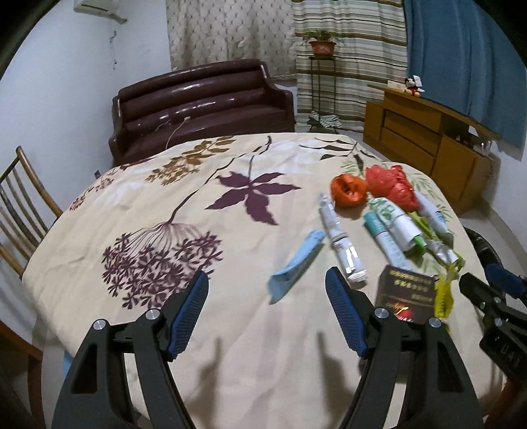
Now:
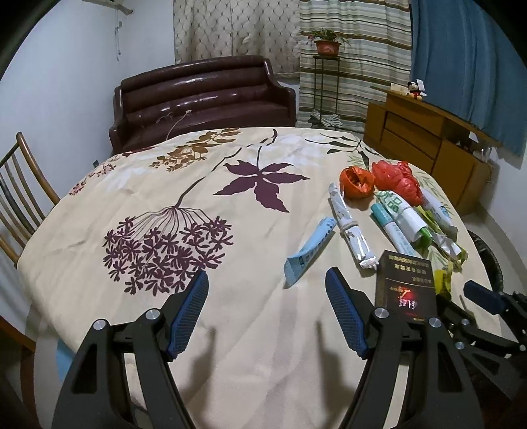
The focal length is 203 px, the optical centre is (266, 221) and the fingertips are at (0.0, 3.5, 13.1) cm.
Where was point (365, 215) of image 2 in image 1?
[356, 225]
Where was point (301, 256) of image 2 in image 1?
[287, 273]
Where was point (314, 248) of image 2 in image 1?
[300, 263]
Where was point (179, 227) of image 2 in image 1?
[171, 243]
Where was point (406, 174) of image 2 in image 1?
[400, 179]
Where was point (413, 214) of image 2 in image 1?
[406, 222]
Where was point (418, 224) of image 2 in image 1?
[411, 233]
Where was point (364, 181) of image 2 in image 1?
[355, 190]
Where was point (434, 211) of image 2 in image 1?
[430, 216]
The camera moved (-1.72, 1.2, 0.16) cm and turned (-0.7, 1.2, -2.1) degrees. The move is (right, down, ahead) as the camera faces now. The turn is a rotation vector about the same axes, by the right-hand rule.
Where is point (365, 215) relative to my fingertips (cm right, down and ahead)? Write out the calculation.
Same point in image 1: (356, 225)
Lens distortion: too large to triangulate
Depth by eye ≈ 22.1 cm
Right of the camera ≈ 11.7 cm
Down from the camera ≈ -0.7 cm
Offset = (right, down, depth) − fingertips = (11.7, -0.7, 22.1) − (0.0, 3.5, 13.1) = (11.7, -4.2, 9.0) cm
Between the fingers? no
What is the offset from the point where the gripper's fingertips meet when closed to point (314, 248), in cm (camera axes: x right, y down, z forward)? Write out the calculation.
Same point in image 1: (300, 263)
Lens distortion: small
Without the rotation = (300, 263) rotated by (0.7, -1.2, 2.1) degrees = (294, 261)
Shift in x = 294 − 314 = -20 px
Pixels from centre = 294 − 266 = 28 px
Depth = (focal length × move right − pixels from centre × move ahead) / shift = (203 × (-1.72) − 28 × 0.16) / (-20) = (-349.16 − 4.48) / (-20) = -353.64 / (-20) = 17.7 cm
Right of the camera = (x − centre x) × depth / focal length = (314 − 266) × 17.7 / 203 = 4.2 cm
Down from the camera = (y − centre y) × depth / focal length = (248 − 221) × 17.7 / 203 = 2.4 cm
Offset = (right, down, depth) − fingertips = (4.2, 2.4, 17.7) − (0.0, 3.5, 13.1) = (4.2, -1.1, 4.6) cm
Between the fingers? no
